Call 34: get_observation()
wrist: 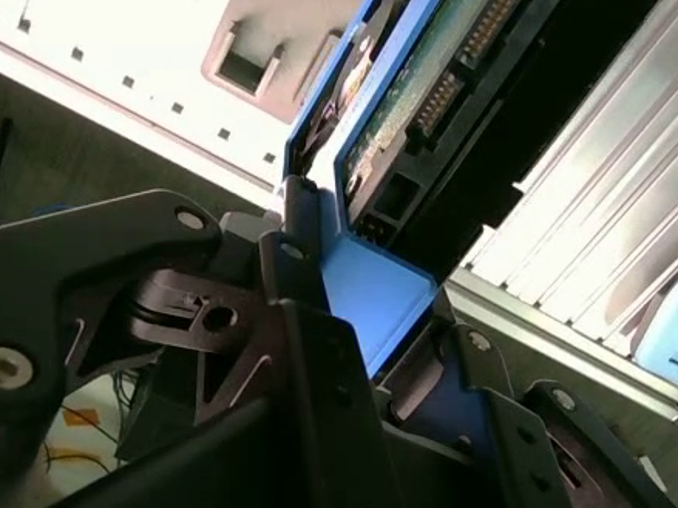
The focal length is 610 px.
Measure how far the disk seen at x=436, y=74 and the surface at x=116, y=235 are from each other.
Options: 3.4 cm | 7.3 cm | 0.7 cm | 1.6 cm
7.3 cm
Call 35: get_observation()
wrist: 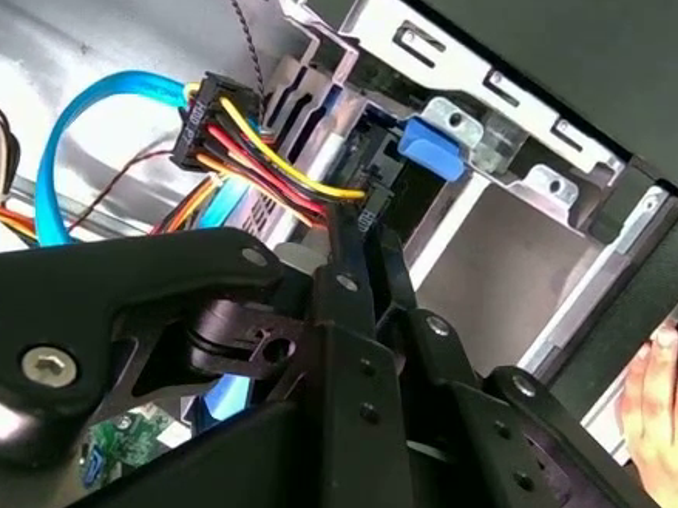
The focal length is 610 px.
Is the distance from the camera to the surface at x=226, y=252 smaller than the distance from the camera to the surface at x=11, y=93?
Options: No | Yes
Yes
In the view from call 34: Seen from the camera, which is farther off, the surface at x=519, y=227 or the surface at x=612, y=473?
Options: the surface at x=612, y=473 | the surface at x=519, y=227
the surface at x=519, y=227
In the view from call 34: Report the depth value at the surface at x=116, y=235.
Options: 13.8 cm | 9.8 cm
9.8 cm
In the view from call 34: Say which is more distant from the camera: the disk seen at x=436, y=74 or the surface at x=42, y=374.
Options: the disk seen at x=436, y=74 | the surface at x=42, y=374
the disk seen at x=436, y=74
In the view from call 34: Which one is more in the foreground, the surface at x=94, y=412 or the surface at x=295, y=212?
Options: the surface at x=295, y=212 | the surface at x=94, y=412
the surface at x=295, y=212
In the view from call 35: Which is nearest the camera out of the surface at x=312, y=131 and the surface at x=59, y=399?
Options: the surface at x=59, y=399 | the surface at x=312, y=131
the surface at x=59, y=399
